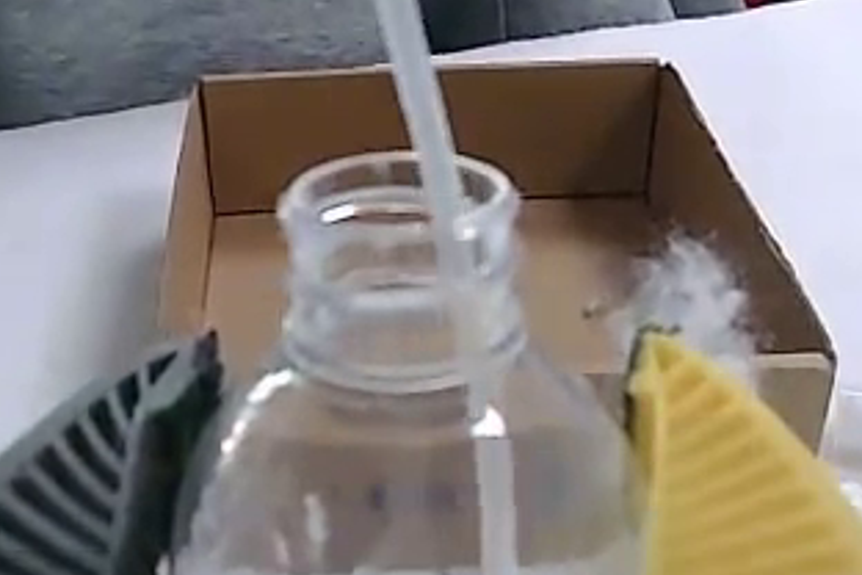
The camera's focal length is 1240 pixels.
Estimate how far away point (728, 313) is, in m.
0.359
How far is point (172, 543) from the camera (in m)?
0.109
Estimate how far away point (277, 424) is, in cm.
11.4
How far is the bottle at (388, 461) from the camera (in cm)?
11.4
